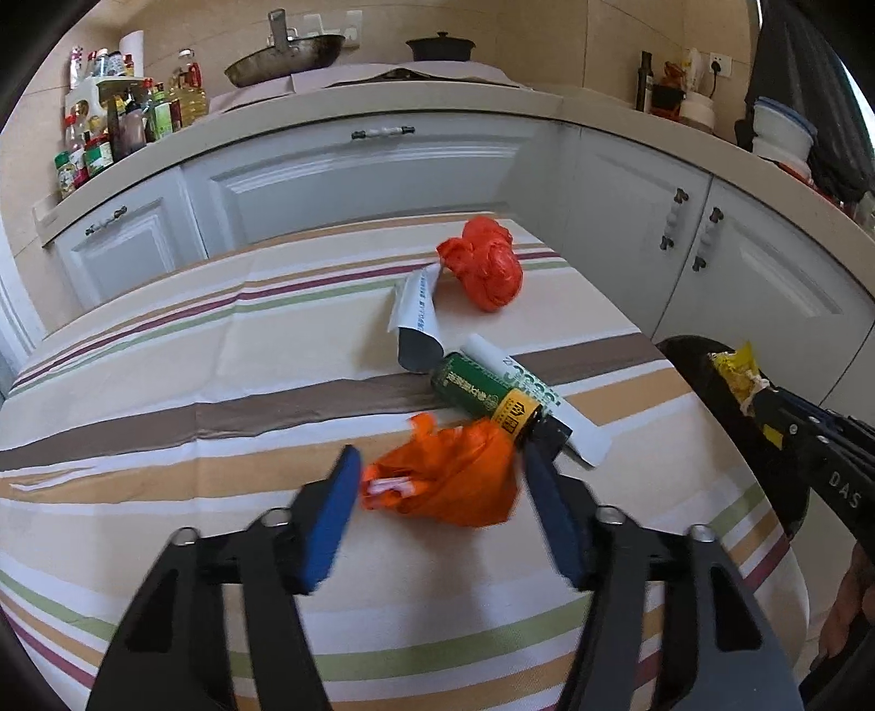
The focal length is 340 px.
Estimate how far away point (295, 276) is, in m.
0.269
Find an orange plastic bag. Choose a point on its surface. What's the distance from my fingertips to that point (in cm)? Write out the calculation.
Where the fingertips would meet: pixel (441, 455), depth ≈ 13.1 cm
Orange plastic bag: pixel (454, 475), depth ≈ 10.9 cm
Ahead = object depth - fingertip depth = 10.9 - 13.1 = -2.2 cm
Right of the fingertips ≈ 0.4 cm
Down from the fingertips ≈ 0.1 cm
Straight-line distance = √(ahead² + right² + down²) = √((-2.2)² + 0.4² + 0.1²) = 2.2 cm
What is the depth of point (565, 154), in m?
0.633
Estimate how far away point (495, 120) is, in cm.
55.6
